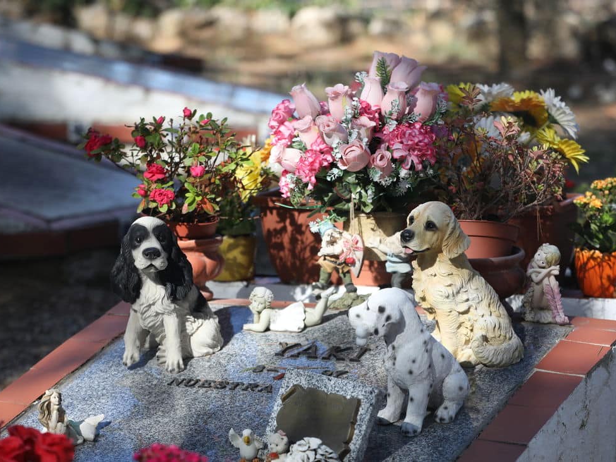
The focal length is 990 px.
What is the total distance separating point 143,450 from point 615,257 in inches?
114

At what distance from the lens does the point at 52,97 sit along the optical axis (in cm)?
1090

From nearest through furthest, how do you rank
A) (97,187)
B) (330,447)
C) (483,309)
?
(330,447), (483,309), (97,187)

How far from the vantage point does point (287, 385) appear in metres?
3.52

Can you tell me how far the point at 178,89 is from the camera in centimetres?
1146

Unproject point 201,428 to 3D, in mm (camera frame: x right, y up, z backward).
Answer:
(-397, -736, -3680)

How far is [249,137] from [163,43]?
15.0 m

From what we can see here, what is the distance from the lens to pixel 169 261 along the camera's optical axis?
4091mm

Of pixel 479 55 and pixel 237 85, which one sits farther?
pixel 479 55

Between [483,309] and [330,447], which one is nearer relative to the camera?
[330,447]

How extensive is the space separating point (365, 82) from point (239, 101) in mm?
6579

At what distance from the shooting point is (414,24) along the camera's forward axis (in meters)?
20.0

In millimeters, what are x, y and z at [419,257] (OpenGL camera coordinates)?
(452, -108, -4001)

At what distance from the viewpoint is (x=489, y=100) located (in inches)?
206

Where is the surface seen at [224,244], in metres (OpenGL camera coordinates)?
(-0.44, -0.07, -5.27)

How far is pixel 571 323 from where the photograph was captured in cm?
446

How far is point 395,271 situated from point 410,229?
2.25 feet

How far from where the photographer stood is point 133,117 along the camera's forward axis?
10.7 metres

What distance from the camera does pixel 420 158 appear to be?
14.4 ft

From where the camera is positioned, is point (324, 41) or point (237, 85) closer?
point (237, 85)

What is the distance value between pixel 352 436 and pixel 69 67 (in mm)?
8744

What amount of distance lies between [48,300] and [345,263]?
158 inches

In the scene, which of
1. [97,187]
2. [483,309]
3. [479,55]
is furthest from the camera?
[479,55]
